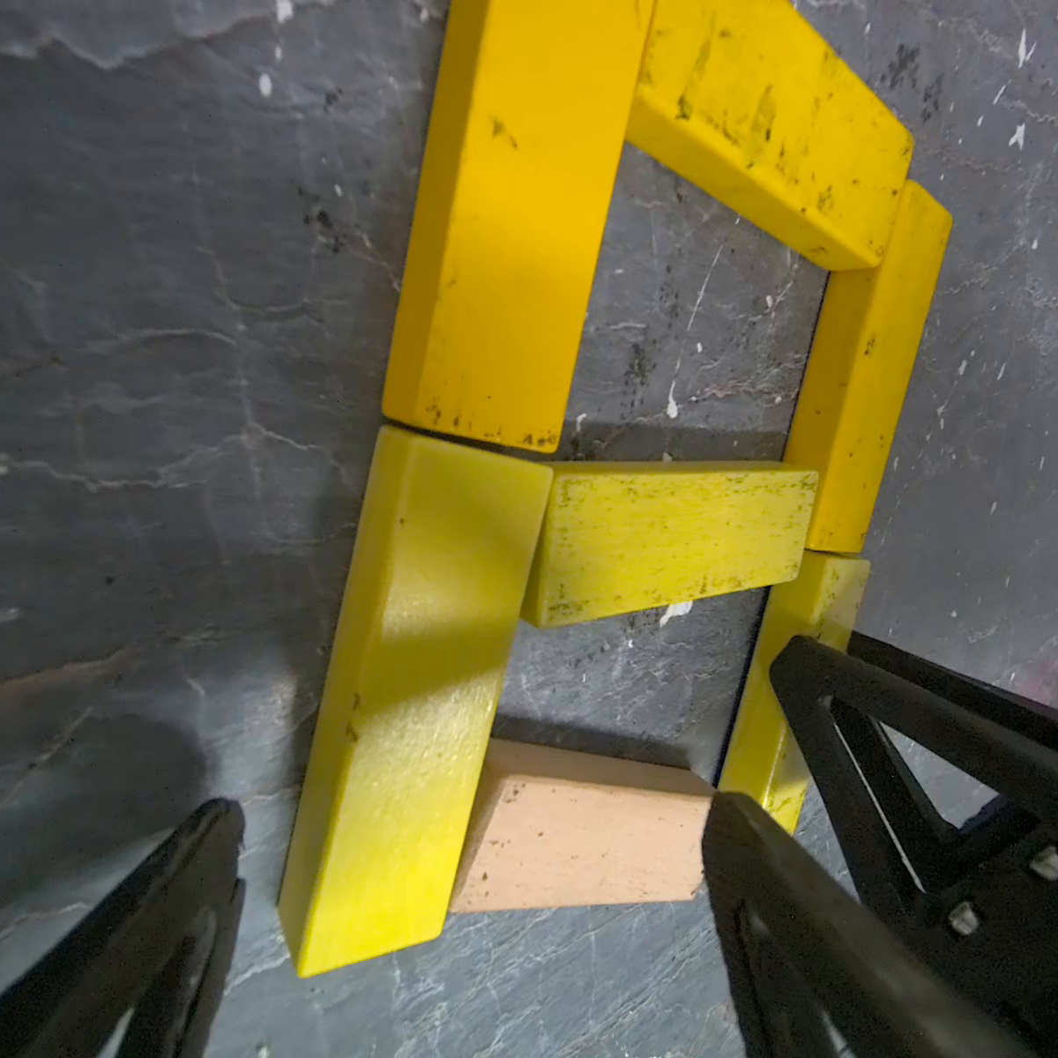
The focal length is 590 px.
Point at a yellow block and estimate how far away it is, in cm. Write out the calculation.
Position in the image: (452, 509)
Opposite edges: (346, 963), (467, 447)
Size in pixels = √((467 - 346)² + (963 - 447)²) = 530 px
Real size ≈ 8.9 cm
Depth = focal length · real size / size in pixels = 590 · 8.9 / 530 = 9.9 cm
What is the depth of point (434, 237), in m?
0.089
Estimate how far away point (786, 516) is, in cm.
14.9
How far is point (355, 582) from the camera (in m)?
0.101
